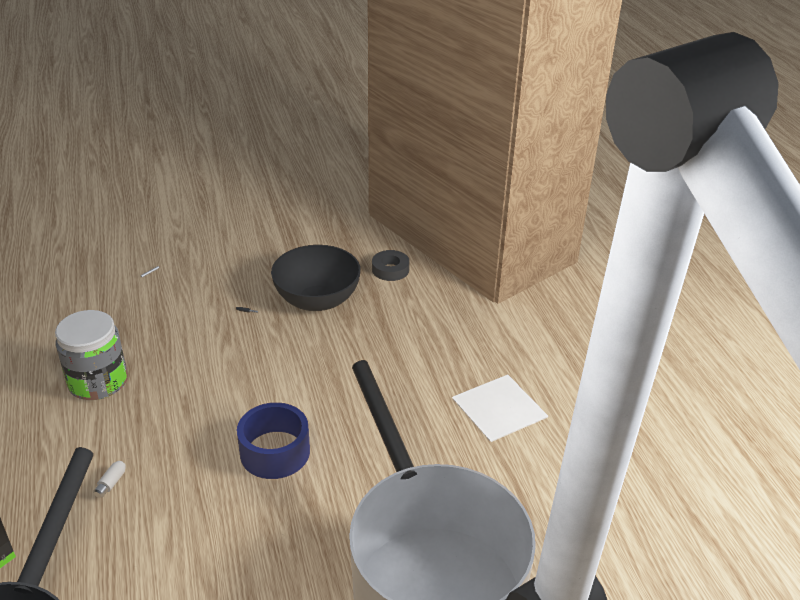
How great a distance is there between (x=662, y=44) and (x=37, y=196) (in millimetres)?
1579

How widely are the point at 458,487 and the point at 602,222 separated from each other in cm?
77.5

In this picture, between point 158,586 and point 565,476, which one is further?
point 158,586

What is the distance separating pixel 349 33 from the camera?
2.380 meters

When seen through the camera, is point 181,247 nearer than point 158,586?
No

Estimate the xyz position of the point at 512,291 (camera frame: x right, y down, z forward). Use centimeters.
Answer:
(18.5, -1.4, 149.4)

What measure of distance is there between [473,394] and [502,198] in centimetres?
29.8

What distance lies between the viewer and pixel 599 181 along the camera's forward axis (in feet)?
5.910

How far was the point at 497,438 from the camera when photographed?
1.246 metres

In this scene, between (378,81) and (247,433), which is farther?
(378,81)

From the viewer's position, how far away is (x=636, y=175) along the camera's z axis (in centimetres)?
56.1

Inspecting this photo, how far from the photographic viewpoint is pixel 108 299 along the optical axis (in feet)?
4.844

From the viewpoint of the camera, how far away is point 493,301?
1.487 meters

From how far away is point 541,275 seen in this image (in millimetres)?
1527

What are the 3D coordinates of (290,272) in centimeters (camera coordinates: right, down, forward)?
(-18.1, -4.5, 150.2)

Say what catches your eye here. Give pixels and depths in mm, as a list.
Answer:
- plug (109,479): 1156 mm

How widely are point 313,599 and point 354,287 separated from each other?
53.6cm

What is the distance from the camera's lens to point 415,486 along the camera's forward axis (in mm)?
1070
